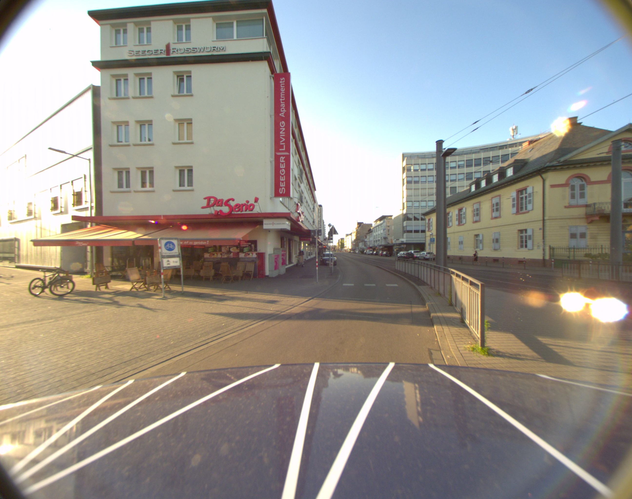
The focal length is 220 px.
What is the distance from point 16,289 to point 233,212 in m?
11.2

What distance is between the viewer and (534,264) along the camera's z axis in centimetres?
2115

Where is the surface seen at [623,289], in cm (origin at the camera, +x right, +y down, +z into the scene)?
(1234, 151, 896)

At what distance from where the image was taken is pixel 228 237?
33.6ft

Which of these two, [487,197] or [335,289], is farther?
[487,197]

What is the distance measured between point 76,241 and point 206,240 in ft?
20.7

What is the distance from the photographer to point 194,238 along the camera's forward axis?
1018 cm

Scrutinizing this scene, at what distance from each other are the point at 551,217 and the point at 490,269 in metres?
7.56

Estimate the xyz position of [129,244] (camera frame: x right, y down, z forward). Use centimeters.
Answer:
(-839, -35, 989)

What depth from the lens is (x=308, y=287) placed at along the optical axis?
10.5m

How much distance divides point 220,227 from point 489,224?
100ft

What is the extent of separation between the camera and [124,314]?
632 cm

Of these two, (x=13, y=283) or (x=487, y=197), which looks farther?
(x=487, y=197)

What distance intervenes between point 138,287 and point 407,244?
2656 inches

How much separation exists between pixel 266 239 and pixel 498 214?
2727cm

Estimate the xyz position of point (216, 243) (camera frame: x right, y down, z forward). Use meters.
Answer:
(-4.37, -0.39, 9.58)

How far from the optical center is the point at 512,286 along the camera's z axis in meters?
9.66

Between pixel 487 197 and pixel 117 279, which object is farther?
pixel 487 197

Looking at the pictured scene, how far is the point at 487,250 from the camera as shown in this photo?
27.7 m

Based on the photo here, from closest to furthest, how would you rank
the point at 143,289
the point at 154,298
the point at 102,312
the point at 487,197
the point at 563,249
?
the point at 102,312 < the point at 154,298 < the point at 143,289 < the point at 563,249 < the point at 487,197

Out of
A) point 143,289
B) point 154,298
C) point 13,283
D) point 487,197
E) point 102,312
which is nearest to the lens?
point 102,312

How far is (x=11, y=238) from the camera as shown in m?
21.9

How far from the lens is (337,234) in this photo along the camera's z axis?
1643cm
